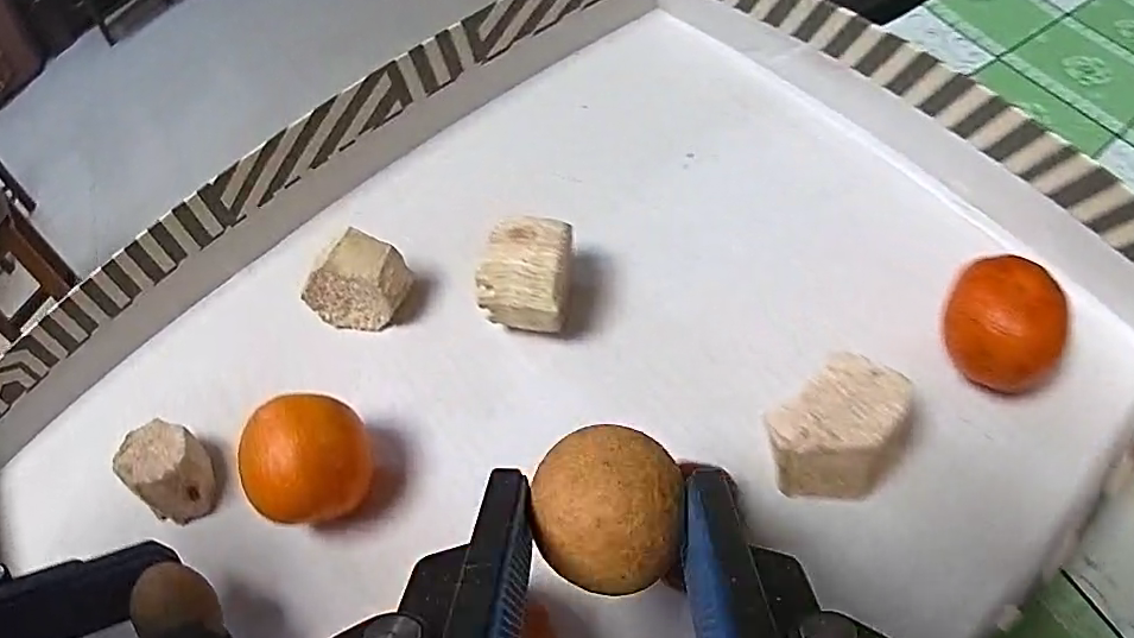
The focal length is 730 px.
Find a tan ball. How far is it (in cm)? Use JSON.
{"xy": [607, 507], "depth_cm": 10.7}
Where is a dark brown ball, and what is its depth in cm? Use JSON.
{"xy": [175, 602], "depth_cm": 13.1}
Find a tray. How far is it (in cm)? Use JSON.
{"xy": [824, 24], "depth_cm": 20.5}
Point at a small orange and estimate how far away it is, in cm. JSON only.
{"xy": [1005, 323], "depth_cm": 14.5}
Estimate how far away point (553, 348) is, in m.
0.19
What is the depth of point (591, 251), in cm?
20.8
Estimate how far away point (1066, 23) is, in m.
0.25
